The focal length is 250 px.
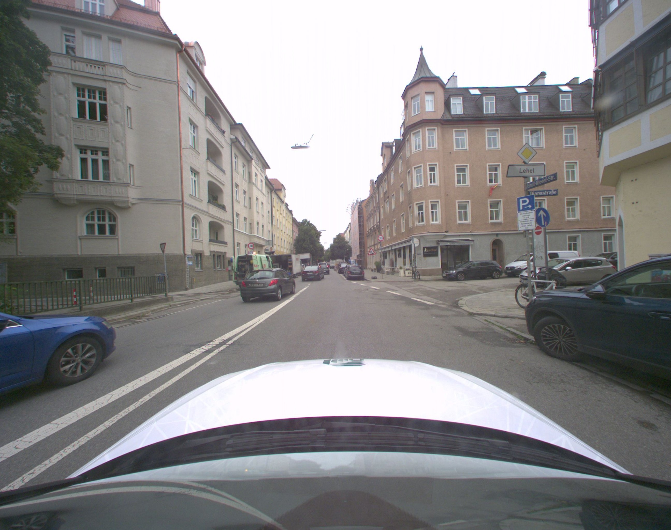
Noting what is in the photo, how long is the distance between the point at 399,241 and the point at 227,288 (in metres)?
19.2

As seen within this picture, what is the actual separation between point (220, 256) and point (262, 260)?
854 centimetres

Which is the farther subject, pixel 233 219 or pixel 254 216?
pixel 254 216

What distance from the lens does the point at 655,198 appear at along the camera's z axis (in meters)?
6.75

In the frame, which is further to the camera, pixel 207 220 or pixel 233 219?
pixel 233 219

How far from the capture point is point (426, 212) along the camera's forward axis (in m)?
22.7

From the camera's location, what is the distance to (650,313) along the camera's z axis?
275cm

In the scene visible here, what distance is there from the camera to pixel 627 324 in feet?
9.67

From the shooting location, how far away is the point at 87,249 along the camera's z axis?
16837mm

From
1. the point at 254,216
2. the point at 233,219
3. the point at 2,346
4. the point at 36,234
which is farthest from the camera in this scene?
the point at 254,216

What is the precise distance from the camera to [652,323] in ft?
8.87

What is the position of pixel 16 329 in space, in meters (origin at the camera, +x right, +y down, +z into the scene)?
(-3.84, 0.78, 2.98)

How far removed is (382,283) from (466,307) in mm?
10219

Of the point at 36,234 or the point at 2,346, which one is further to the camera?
the point at 36,234

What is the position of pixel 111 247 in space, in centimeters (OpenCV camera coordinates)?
(-1576, -112, 1728)

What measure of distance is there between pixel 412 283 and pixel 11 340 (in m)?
17.2

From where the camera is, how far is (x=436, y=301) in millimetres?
10040

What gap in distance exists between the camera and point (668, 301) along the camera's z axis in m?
2.65

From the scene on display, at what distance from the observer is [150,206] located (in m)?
18.1

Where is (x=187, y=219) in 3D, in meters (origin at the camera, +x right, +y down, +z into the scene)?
(-11.99, -3.41, 19.76)

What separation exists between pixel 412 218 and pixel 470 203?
536 cm

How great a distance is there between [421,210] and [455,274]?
436 inches

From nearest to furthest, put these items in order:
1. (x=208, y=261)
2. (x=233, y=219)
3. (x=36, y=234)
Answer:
1. (x=36, y=234)
2. (x=208, y=261)
3. (x=233, y=219)
